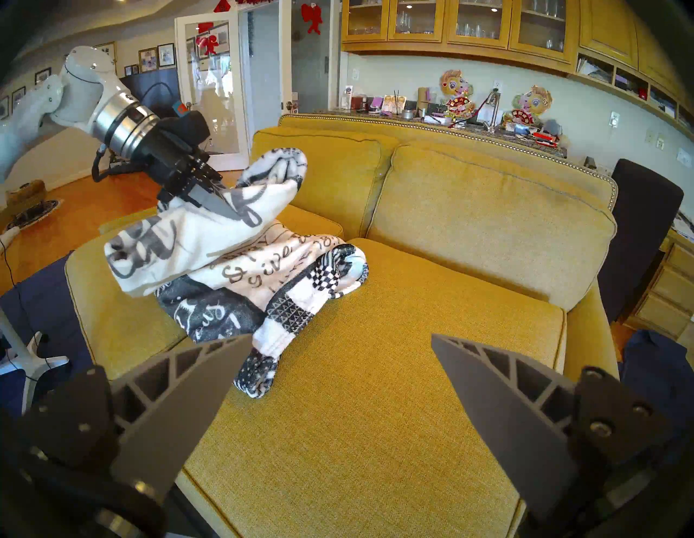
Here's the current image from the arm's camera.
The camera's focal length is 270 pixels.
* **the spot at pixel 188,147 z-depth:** 0.32 metres
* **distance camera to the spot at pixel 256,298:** 0.40 metres
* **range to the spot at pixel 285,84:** 1.95 metres
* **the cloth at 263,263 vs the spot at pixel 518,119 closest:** the cloth at 263,263
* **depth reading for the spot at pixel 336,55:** 2.18 metres
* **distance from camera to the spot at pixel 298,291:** 0.43 metres
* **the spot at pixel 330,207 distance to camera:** 0.89 metres
